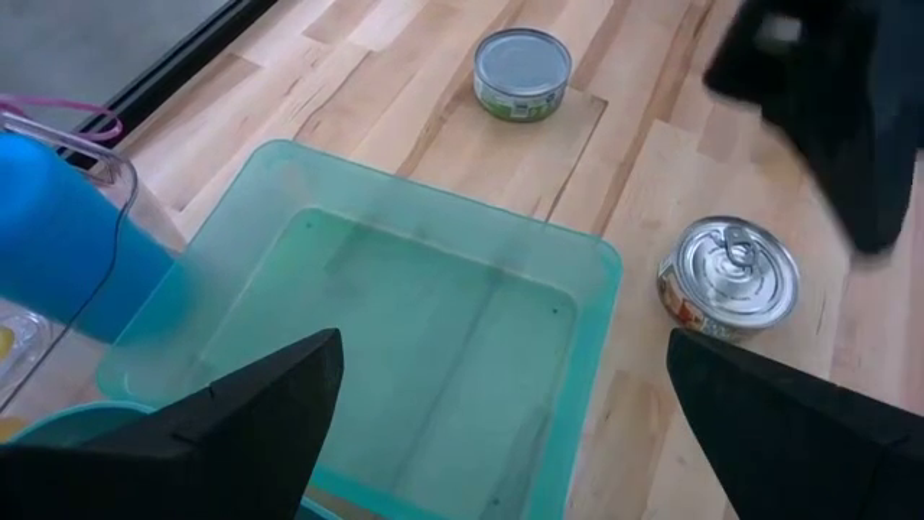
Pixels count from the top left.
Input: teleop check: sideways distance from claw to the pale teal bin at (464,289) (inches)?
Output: 0.5 to the left
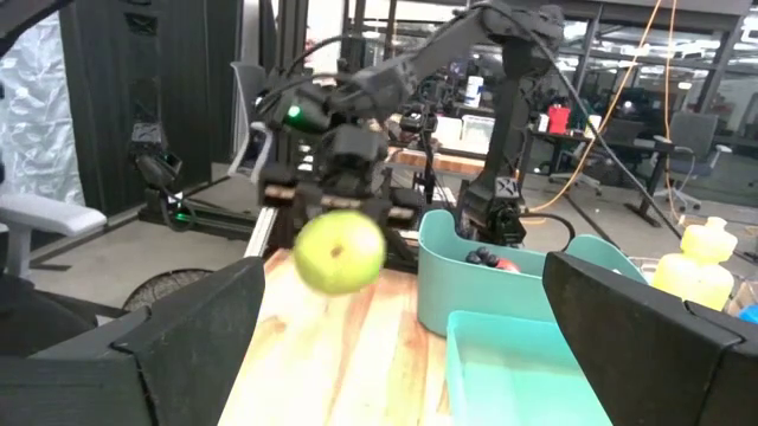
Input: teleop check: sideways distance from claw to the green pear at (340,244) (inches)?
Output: 1.6 to the left
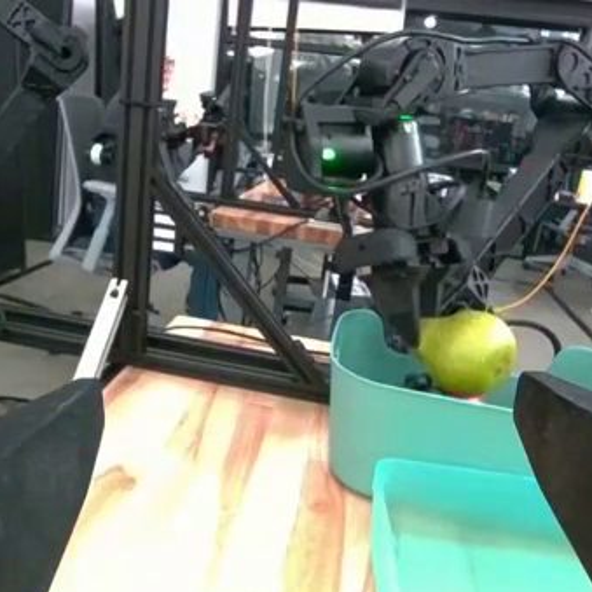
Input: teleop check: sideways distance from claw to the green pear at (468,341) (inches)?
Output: 6.4 to the right
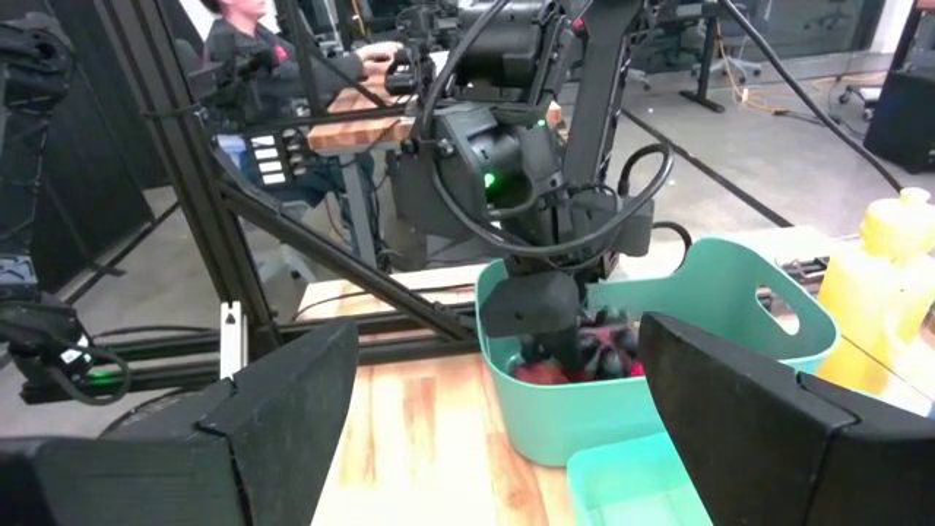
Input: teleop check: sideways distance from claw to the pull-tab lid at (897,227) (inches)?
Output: 12.6 to the right
